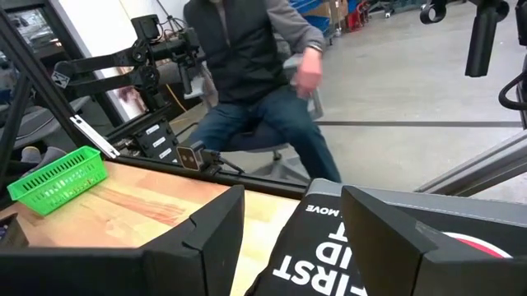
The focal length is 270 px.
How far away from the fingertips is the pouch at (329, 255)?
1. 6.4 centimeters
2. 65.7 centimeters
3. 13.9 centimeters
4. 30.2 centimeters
1. 6.4 centimeters
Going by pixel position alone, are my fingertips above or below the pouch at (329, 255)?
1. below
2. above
2. above
